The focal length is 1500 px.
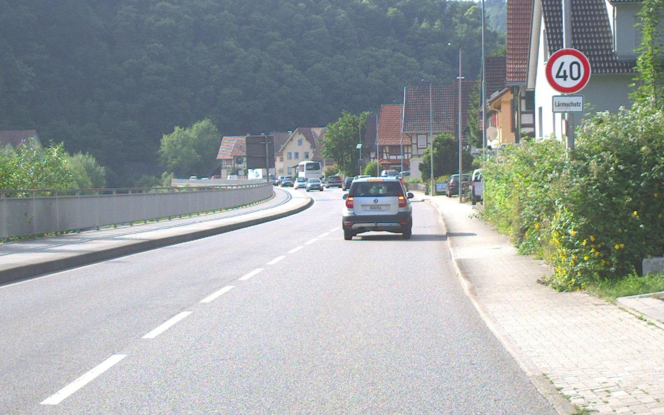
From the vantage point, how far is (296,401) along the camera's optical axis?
34.7 ft

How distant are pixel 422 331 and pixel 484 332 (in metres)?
0.64

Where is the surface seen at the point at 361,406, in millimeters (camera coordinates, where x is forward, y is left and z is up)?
(10319, -204, -1358)

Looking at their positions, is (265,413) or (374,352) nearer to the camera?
(265,413)

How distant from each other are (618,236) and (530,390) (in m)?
8.41

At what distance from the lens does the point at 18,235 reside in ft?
113

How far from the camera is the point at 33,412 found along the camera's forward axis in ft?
32.8

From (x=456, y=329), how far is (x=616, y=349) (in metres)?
2.61

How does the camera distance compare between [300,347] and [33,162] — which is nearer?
[300,347]

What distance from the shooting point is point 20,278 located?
23.3 m

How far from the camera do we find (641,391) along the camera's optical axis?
34.3 ft

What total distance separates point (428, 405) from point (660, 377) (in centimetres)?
192

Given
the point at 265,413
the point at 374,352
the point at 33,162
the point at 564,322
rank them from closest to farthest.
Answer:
the point at 265,413, the point at 374,352, the point at 564,322, the point at 33,162

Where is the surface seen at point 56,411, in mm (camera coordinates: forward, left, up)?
(9974, 1831, -1347)

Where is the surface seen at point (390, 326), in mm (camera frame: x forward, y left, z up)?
(15926, -624, -1253)

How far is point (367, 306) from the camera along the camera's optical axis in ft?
60.7

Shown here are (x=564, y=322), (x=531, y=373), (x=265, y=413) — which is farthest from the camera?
(x=564, y=322)

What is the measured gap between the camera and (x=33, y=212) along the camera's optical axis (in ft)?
117

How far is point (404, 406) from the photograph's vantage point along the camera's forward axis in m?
10.3

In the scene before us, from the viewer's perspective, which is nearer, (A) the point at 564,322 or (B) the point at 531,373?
(B) the point at 531,373

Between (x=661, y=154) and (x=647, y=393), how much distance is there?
30.2 ft

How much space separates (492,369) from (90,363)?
3373 mm

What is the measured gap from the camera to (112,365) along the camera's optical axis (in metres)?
12.5
